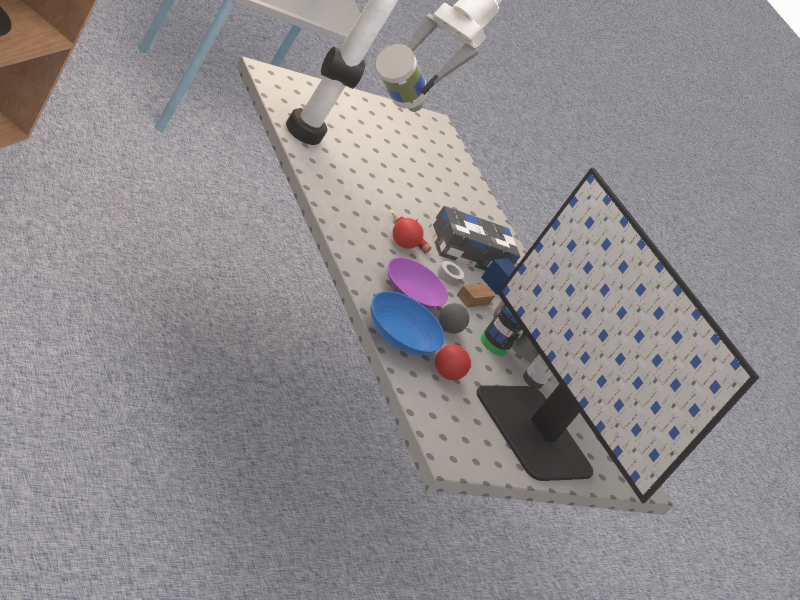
> how far apart the block near <475, 295> and point <406, 230>
Answer in m. Digits only.
0.18
> Tell me the distance from the viewpoint to point <559, 392>. Answer in m. Digits only.
2.71
> For the block near <475, 295> and point <748, 126>, whose distance to the camera is larger?
point <748, 126>
> Which is further into the scene, point <406, 230> or point <558, 589>?
point <558, 589>
